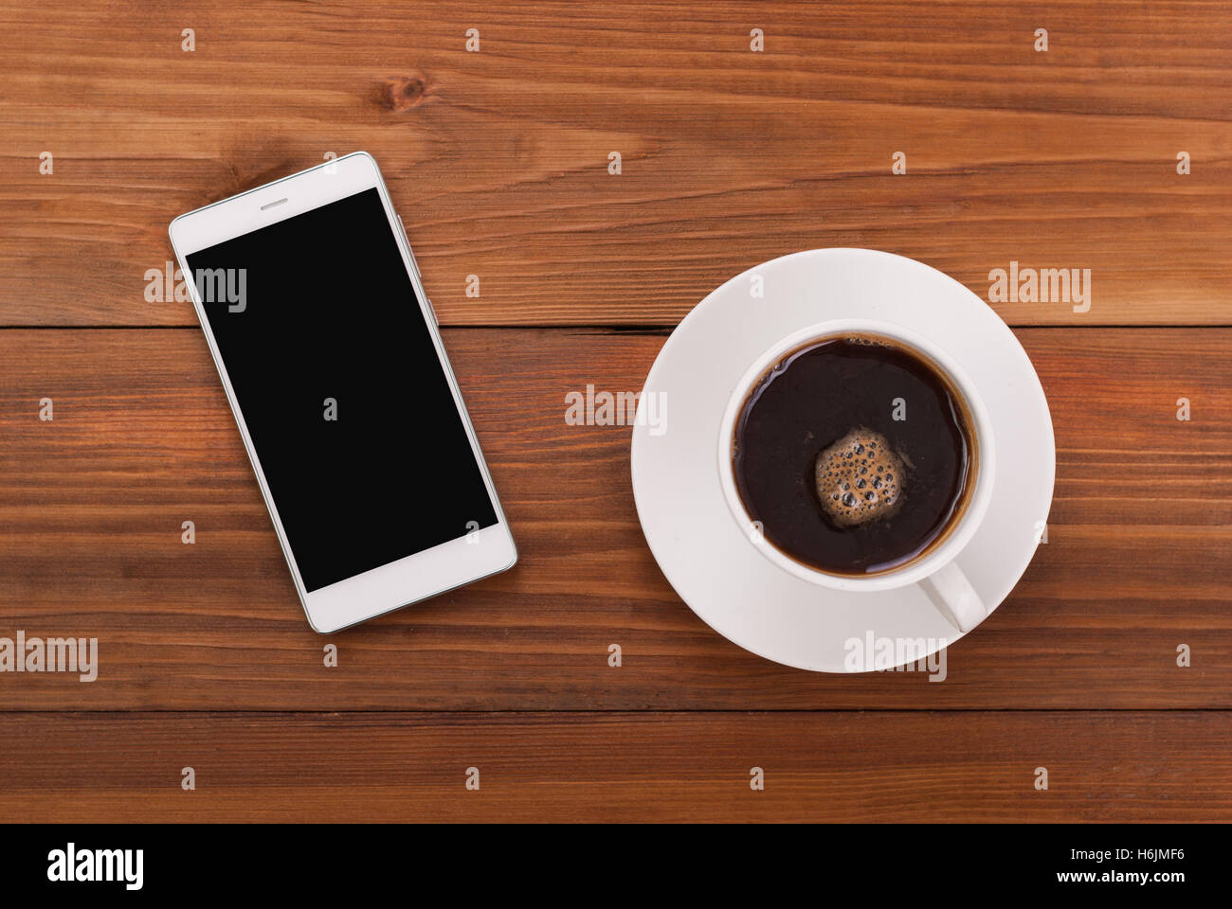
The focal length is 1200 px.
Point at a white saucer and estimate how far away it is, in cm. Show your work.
Position in the image: (695, 463)
Edges: (680, 597), (987, 304)
Span in pixels = √((987 − 680)² + (597 − 304)²) = 424 px
True span ≈ 14.0 cm
Distance from the camera = focal length × true span ÷ span in pixels = 1200 × 14.0 ÷ 424 = 39.6 cm
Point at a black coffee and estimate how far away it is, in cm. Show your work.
Position in the image: (853, 454)
Edges: (734, 431), (973, 478)
Span in pixels = √((973 − 734)² + (478 − 431)²) = 244 px
True span ≈ 7.7 cm
Distance from the camera = focal length × true span ÷ span in pixels = 1200 × 7.7 ÷ 244 = 37.9 cm
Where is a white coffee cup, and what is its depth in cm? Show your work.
Position in the image: (950, 539)
Edges: (780, 341), (985, 617)
Span in pixels = √((985 − 780)² + (617 − 341)²) = 344 px
True span ≈ 10.3 cm
Distance from the camera = focal length × true span ÷ span in pixels = 1200 × 10.3 ÷ 344 = 35.9 cm
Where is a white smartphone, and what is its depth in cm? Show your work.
Position in the image: (343, 392)
Edges: (269, 185), (417, 598)
Span in pixels = √((417 − 269)² + (598 − 185)²) = 439 px
True span ≈ 15.4 cm
Distance from the camera = focal length × true span ÷ span in pixels = 1200 × 15.4 ÷ 439 = 42.1 cm
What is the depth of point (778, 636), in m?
0.40
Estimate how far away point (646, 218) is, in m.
0.42
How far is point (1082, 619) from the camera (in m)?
0.43
